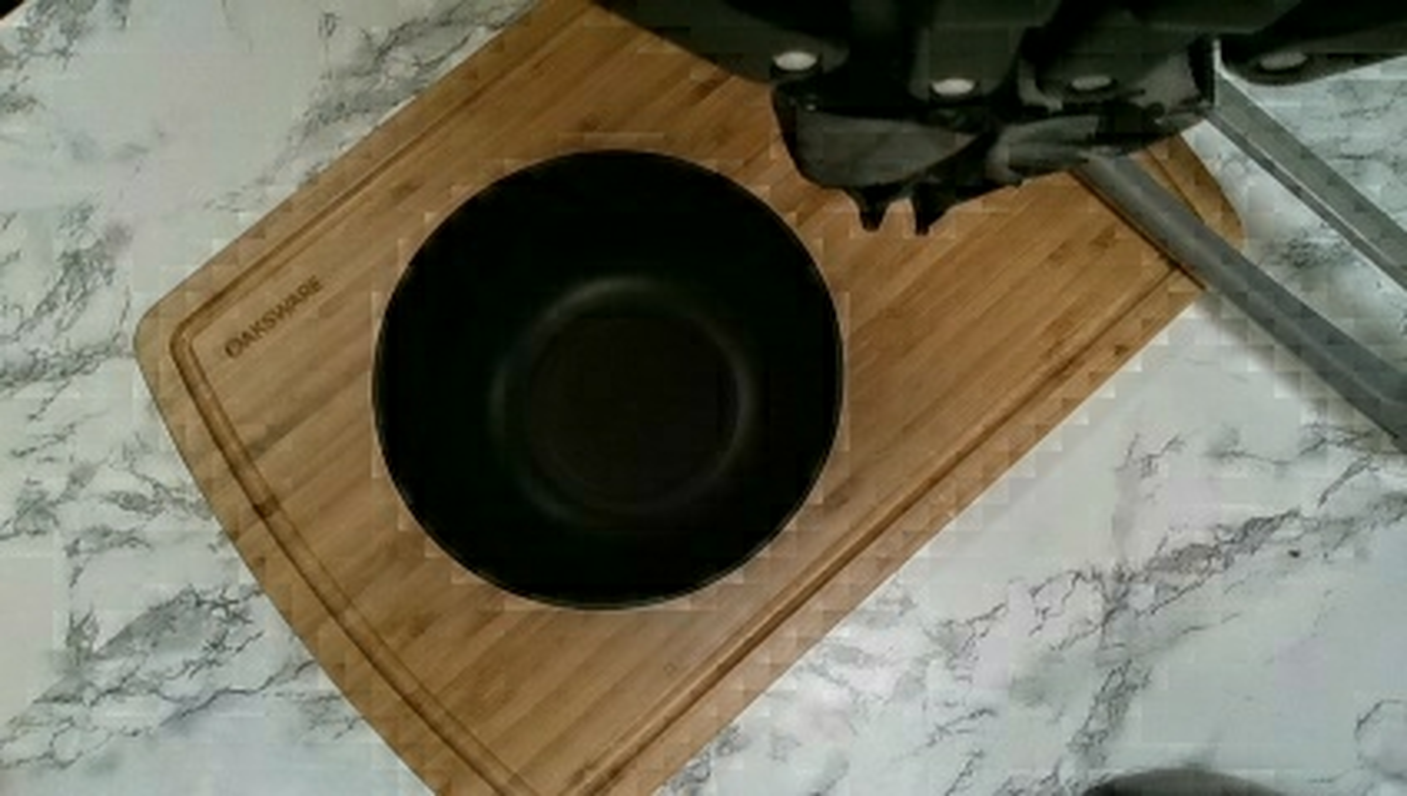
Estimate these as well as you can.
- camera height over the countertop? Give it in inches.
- 17.3 in.
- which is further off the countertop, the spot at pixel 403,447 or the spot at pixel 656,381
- The spot at pixel 403,447.
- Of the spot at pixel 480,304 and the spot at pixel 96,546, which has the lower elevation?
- The spot at pixel 96,546.
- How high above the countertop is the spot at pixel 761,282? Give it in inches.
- 2.0 in.
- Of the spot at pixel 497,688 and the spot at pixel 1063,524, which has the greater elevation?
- The spot at pixel 497,688.
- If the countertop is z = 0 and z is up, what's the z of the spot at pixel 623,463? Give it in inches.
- 0.9 in.
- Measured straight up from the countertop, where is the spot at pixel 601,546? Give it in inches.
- 1.3 in.
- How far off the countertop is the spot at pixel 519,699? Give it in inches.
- 0.8 in.
